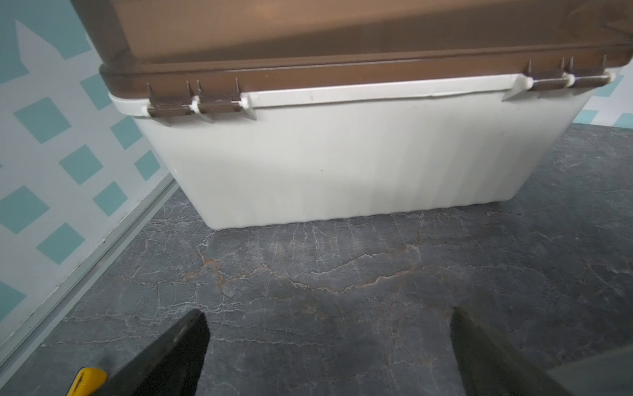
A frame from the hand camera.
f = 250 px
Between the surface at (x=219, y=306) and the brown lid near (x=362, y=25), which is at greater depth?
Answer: The surface at (x=219, y=306)
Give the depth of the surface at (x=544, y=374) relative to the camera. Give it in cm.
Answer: 6.3 cm
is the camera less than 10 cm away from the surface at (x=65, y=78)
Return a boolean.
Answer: False
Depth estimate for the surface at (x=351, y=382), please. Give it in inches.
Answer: 6.4 in
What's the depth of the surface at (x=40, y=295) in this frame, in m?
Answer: 0.249 m
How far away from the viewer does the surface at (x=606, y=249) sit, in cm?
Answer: 20.7 cm
